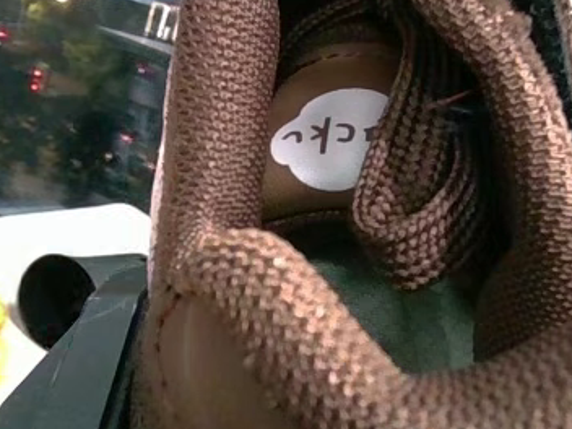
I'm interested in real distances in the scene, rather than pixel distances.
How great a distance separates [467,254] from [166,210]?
0.109 ft

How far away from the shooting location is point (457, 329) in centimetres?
7.0

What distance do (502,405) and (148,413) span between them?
0.03 m

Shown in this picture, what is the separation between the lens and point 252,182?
0.07 metres

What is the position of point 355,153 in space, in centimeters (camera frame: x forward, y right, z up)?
(8.0, 0.9, 0.8)

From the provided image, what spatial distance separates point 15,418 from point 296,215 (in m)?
0.04

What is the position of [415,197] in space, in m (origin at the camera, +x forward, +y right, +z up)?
(0.075, 0.015, 0.002)

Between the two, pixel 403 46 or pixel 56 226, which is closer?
pixel 403 46

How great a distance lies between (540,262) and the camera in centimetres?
6.2

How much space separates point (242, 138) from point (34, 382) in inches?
1.37

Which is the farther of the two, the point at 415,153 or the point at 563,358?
the point at 415,153

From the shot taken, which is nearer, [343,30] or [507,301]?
[507,301]

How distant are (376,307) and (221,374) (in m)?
0.03

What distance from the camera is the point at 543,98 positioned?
65 mm

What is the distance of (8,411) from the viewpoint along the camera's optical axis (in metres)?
0.07

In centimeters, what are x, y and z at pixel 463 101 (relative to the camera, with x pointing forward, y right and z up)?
(7.2, 2.0, 1.3)

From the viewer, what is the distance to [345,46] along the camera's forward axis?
3.33 inches

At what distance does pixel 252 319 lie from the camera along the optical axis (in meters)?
0.06

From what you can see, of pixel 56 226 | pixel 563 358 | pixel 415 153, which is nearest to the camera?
pixel 563 358

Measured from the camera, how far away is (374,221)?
0.244 ft

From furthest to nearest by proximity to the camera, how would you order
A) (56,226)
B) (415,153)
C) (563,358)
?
(56,226) → (415,153) → (563,358)

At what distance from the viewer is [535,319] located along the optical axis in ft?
0.20

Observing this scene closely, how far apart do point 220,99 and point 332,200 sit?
0.068 feet
